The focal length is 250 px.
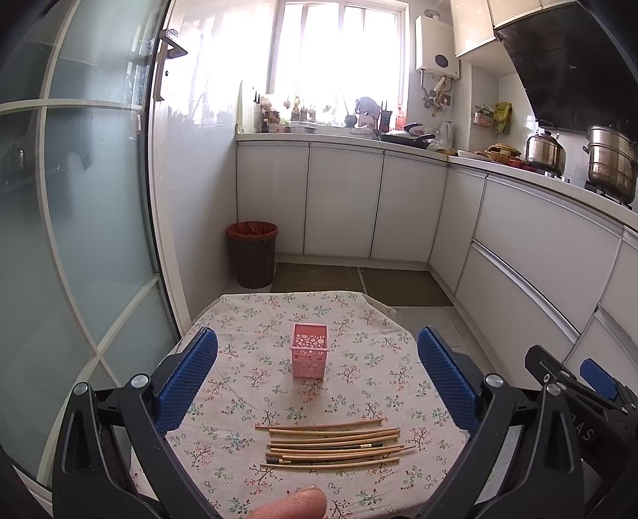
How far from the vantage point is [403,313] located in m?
1.163

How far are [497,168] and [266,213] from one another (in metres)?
1.215

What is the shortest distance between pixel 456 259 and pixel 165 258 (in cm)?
128.6

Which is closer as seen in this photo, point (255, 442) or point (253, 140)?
point (255, 442)

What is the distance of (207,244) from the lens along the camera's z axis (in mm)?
1006

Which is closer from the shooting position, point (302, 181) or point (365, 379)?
point (365, 379)

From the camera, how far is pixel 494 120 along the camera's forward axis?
1172 mm

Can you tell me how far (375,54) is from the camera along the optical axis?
144.1cm

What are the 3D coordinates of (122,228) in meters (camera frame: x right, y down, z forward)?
(-0.369, -0.063, 0.351)

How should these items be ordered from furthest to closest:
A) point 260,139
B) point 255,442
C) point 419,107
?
1. point 419,107
2. point 260,139
3. point 255,442

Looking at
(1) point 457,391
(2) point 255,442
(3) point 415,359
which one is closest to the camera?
(1) point 457,391

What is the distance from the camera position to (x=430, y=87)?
1.406m

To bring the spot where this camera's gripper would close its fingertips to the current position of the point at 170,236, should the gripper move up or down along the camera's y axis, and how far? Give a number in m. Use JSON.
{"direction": "up", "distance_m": 0.093}

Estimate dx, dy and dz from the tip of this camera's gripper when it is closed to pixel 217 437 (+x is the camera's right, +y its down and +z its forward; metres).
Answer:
(-0.185, 0.286, 0.205)

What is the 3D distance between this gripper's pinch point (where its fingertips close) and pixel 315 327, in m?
0.400

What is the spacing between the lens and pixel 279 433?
0.366m

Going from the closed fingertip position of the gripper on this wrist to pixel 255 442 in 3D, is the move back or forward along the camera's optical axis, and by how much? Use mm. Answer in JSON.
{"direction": "forward", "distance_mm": 211}

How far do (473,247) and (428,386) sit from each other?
808 millimetres

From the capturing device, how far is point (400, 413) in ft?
1.357

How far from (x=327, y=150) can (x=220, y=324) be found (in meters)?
1.018

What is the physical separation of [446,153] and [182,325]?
5.724 ft

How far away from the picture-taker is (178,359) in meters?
0.081

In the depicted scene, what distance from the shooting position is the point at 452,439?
1.111 feet

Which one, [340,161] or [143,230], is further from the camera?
[340,161]

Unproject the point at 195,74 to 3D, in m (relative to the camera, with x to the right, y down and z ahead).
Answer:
(-0.439, -0.663, 0.599)

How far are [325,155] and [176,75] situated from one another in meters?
0.872

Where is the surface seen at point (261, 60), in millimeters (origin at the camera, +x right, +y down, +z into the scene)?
(-408, -1418, 1275)
